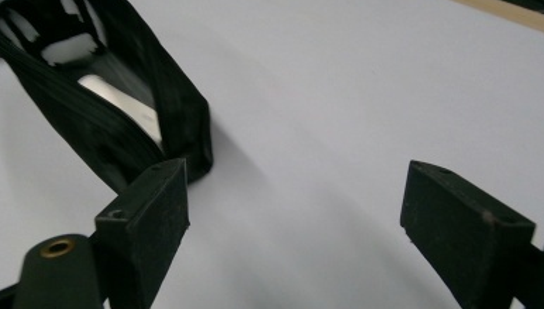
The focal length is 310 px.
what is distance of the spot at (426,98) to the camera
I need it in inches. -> 9.8 inches.
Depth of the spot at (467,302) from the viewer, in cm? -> 7.2 centimeters.
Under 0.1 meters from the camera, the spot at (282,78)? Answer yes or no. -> No.
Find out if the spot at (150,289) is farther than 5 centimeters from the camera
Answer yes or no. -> Yes.
